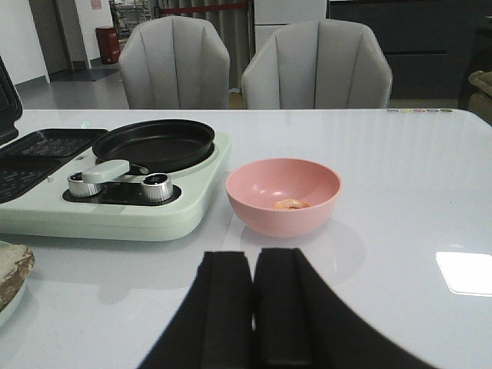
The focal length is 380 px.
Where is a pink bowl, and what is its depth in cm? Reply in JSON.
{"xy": [258, 184], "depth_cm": 48.1}
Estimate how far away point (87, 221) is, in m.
0.396
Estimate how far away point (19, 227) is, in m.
0.416
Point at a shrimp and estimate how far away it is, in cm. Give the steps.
Location: (289, 203)
Endpoints: (274, 204), (307, 203)
Apparent span = √((307 − 274)² + (204 − 203)²) = 33 px
Real span ≈ 4.1 cm
Distance = focal length × real span / apparent span = 380 × 4.1 / 33 = 47.2 cm
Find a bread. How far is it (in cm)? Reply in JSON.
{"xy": [16, 257], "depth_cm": 35.3}
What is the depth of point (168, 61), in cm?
176.0
